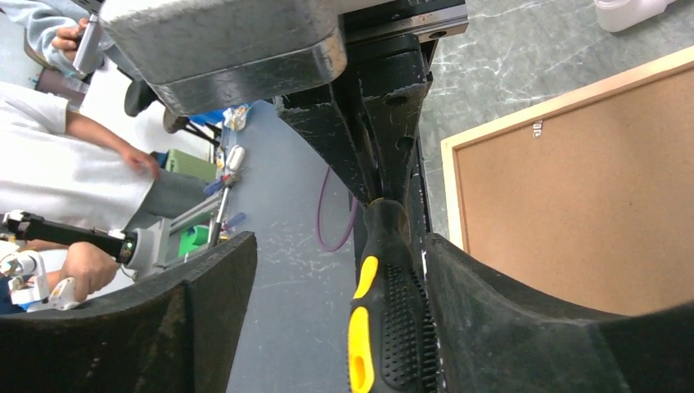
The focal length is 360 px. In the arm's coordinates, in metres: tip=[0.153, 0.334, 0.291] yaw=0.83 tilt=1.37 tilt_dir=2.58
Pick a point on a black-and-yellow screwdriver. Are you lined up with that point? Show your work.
Black-and-yellow screwdriver: at (394, 354)
Going straight down, the gripper lands at: (541, 305)
Gap right in the image ≈ 0.033 m (as if seen from straight overhead; perspective puts the point's pixel left of the landing spot)
Gap up in the image ≈ -0.045 m
Image right, in the arm's axes = (cos(yaw), sin(yaw)) = (cos(0.83), sin(0.83)) = (0.675, 0.738)
Image up, in the arm's axes = (-sin(yaw), cos(yaw)) = (-0.738, 0.675)
Move = gap right × image right + gap up × image up = 0.033 × (0.675, 0.738) + (-0.045) × (-0.738, 0.675) = (0.055, -0.006) m
New position = tip + move = (0.153, 0.334) + (0.055, -0.006) = (0.208, 0.328) m
Length of the move = √(0.055² + (-0.006)²) = 0.055 m
Lined up (within 0.02 m)? 0.055 ≥ 0.02, so no
